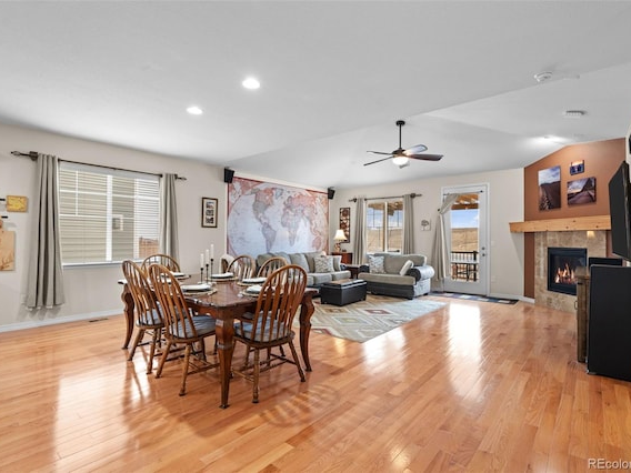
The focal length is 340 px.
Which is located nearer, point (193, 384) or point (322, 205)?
point (193, 384)

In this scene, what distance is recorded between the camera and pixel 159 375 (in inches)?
112

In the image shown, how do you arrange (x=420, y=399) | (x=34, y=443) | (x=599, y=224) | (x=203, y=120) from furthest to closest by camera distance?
(x=599, y=224)
(x=203, y=120)
(x=420, y=399)
(x=34, y=443)

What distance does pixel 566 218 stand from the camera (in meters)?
5.90

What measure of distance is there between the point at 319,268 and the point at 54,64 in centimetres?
577

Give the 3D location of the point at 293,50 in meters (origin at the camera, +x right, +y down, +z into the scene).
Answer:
(-0.17, -1.40, 2.51)

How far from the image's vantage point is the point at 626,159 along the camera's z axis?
4747 millimetres

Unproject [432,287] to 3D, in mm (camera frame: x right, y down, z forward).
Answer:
(2734, 1185, 7962)

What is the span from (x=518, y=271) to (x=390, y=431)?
603 centimetres

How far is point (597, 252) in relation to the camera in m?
5.40

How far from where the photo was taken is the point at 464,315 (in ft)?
17.8

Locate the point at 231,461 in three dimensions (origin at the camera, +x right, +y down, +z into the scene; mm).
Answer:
(-457, 1221, 1806)

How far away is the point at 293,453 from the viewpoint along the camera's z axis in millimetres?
1892

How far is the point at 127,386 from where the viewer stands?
2669 mm

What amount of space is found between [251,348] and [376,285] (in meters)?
4.89

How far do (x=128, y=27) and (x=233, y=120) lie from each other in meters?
1.82

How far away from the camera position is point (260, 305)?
253cm

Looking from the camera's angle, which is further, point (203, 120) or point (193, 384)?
point (203, 120)

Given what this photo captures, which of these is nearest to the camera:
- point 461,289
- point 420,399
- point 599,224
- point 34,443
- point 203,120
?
point 34,443

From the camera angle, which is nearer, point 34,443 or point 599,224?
point 34,443

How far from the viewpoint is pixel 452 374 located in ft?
10.0

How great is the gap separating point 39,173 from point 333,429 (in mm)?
4794

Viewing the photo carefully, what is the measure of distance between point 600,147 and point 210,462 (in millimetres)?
6691
